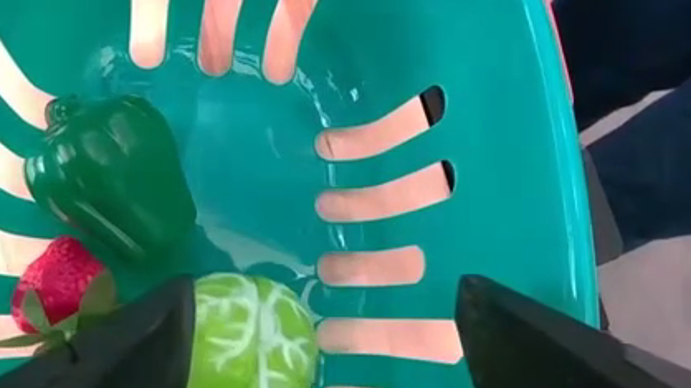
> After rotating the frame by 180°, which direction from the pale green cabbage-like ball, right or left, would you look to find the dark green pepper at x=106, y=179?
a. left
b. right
b. right
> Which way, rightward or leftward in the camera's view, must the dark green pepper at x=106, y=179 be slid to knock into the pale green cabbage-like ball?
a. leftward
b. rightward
b. rightward
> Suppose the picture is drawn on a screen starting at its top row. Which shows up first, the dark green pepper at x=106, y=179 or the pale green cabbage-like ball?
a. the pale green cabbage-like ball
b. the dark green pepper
b. the dark green pepper
